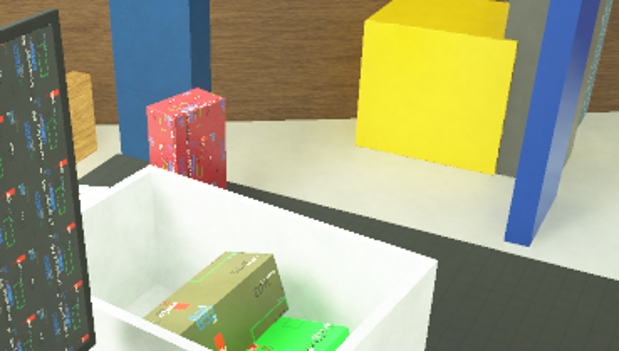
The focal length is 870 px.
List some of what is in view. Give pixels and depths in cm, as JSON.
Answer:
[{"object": "box", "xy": [190, 136], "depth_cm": 126.4}]

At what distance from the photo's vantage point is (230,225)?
3.336ft

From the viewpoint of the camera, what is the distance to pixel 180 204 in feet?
3.437

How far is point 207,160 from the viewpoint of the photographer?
4.291 ft

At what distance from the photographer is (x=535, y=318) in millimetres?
1106

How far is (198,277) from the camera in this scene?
36.84 inches

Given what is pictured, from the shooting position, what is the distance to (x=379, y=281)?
932 mm

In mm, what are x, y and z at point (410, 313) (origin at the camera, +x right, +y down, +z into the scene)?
(99, 136, 871)

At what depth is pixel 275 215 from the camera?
38.33 inches

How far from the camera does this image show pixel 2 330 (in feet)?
2.198
